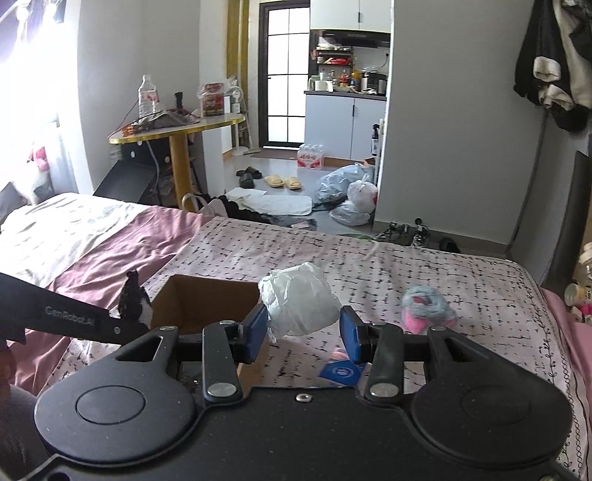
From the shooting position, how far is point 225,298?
0.39m

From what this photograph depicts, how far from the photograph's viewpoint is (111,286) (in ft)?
1.60

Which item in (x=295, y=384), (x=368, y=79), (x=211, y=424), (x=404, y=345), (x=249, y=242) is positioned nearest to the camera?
(x=211, y=424)

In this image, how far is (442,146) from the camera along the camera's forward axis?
1288mm

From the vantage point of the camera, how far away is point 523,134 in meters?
1.07

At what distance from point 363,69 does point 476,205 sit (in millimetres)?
2014

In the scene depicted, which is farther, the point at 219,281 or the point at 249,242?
the point at 249,242

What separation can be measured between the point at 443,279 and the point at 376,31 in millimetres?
2590

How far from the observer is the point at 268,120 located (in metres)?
3.18

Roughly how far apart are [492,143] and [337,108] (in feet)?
5.33

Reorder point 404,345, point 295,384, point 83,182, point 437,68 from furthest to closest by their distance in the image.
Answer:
point 83,182 > point 437,68 > point 295,384 > point 404,345

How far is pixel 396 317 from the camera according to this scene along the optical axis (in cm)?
45.1

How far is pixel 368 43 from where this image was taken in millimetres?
2269

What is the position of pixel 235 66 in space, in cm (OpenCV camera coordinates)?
(-82.0, -214.1, 275.0)

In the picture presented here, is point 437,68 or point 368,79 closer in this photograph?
point 437,68

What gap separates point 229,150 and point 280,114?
0.76 m

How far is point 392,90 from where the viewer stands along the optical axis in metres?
1.22

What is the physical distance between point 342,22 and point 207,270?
2.71m

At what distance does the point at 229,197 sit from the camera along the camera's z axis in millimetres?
1968

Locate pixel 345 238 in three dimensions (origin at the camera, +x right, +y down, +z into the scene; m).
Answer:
(0.101, -0.013, 0.662)

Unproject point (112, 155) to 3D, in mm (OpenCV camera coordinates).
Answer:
(-1187, -547, 1342)

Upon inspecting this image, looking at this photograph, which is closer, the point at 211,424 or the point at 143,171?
the point at 211,424

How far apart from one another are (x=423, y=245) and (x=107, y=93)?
2058 mm
